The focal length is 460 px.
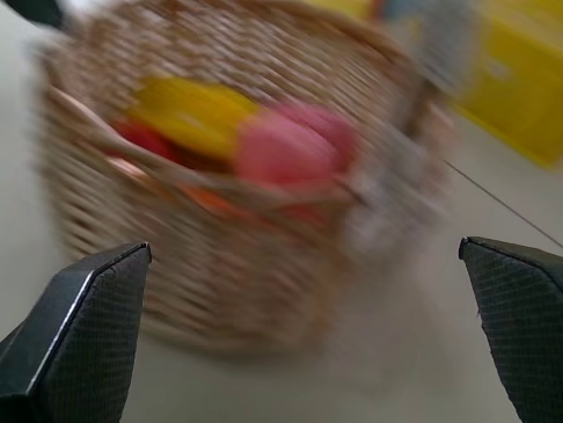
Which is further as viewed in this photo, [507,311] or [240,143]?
[240,143]

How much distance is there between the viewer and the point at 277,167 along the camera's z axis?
8.58 inches

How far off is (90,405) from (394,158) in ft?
0.356

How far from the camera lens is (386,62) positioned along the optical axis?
0.258 metres

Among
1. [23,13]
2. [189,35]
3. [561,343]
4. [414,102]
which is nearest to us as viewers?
[561,343]

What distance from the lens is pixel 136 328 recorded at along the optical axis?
0.091 meters

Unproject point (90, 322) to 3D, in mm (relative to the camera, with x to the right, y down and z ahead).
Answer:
(-29, 17, 68)

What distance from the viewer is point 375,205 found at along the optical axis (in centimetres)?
15.2

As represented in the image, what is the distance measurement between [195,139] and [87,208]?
96 mm

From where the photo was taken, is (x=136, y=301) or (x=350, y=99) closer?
(x=136, y=301)

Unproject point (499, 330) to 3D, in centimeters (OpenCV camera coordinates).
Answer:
(4.2, 2.3, 8.7)

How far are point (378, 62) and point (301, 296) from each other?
5.89 inches

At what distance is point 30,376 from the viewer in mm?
55

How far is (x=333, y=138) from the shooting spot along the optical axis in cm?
23.9

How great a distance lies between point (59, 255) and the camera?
236mm

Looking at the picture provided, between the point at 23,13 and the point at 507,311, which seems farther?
the point at 23,13

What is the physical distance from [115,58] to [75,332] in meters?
0.222

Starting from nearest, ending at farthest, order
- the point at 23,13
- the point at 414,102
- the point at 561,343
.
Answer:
the point at 561,343 < the point at 414,102 < the point at 23,13

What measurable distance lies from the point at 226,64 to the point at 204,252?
178 mm

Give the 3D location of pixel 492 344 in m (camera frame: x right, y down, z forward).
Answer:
(0.042, 0.027, 0.091)

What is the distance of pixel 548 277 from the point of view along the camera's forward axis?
73mm

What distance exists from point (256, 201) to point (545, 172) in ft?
1.083

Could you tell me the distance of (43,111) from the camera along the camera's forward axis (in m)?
0.173
